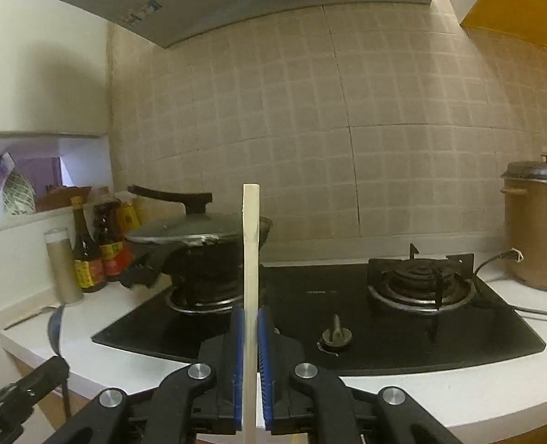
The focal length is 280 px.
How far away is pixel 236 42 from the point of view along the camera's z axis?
0.751 meters

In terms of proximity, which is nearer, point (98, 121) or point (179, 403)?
point (179, 403)

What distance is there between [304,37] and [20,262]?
3.318ft

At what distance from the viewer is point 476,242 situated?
67.5cm

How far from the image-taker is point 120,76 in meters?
0.861

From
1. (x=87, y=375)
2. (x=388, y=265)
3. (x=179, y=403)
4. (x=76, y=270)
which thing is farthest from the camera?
(x=76, y=270)

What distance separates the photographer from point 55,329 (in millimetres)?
139

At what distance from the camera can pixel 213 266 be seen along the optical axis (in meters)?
0.492

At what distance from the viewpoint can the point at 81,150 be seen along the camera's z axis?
3.008 feet

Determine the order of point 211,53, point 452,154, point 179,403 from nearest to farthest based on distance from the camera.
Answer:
point 179,403 < point 452,154 < point 211,53

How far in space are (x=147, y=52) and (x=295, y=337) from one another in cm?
102.5

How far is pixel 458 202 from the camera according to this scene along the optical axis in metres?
0.679

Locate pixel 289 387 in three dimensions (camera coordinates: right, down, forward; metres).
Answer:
(0.005, 0.047, 0.071)

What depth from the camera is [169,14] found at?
621mm

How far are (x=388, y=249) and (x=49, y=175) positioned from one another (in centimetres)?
139.3

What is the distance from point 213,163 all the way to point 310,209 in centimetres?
32.2

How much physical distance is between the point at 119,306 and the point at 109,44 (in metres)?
1.016

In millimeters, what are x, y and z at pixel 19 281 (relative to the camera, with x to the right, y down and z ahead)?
(-661, 138, 501)

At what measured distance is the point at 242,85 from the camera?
773mm

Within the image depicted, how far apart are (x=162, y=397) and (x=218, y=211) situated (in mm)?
811

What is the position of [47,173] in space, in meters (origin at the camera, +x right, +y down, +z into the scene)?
(-1.017, -0.253, 0.973)

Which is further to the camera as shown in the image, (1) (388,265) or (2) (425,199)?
(2) (425,199)

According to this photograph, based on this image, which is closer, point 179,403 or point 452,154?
point 179,403
